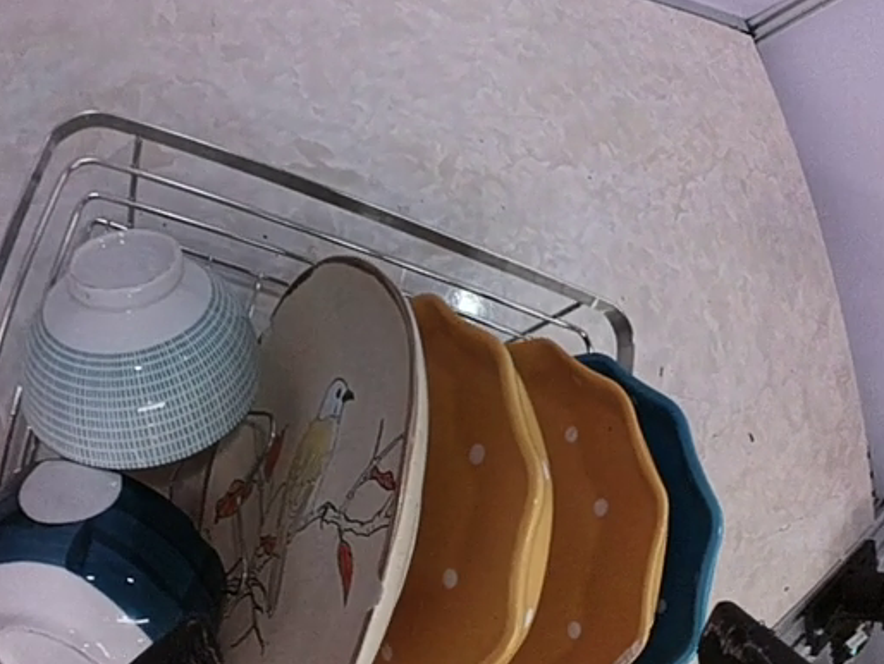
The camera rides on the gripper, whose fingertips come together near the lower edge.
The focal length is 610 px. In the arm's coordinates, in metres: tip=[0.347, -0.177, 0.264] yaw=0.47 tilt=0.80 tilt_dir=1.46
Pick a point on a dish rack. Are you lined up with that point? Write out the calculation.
Dish rack: pixel (257, 222)
Spot straight below the gripper: (231, 518)
Offset right in the image ~ 0.010 m
Offset up in the image ~ 0.173 m
Image right, in the arm's axes = (cos(yaw), sin(yaw)) = (cos(0.47), sin(0.47)) = (0.892, 0.453)
Image up, in the arm's axes = (-sin(yaw), cos(yaw)) = (-0.453, 0.892)
Move = offset right * image right + offset up * image up = 0.010 * (0.892, 0.453) + 0.173 * (-0.453, 0.892) = (-0.069, 0.159) m
New position = tip + move = (0.347, -0.177) + (-0.069, 0.159) = (0.278, -0.018) m
Distance to move = sqrt((-0.069)**2 + 0.159**2) = 0.173 m
Lined up (within 0.02 m)? 0.173 >= 0.02, so no
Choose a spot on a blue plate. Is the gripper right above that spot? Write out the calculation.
Blue plate: pixel (693, 506)
Spot straight below the gripper: (231, 518)
Offset right in the image ~ 0.147 m
Offset up in the image ~ 0.008 m
Image right, in the arm's axes = (cos(yaw), sin(yaw)) = (cos(0.47), sin(0.47)) = (0.892, 0.453)
Image up, in the arm's axes = (-sin(yaw), cos(yaw)) = (-0.453, 0.892)
Move = offset right * image right + offset up * image up = 0.147 * (0.892, 0.453) + 0.008 * (-0.453, 0.892) = (0.128, 0.074) m
New position = tip + move = (0.347, -0.177) + (0.128, 0.074) = (0.475, -0.103) m
Distance to move = sqrt(0.128**2 + 0.074**2) = 0.148 m
Lined up (within 0.02 m)? 0.148 >= 0.02, so no
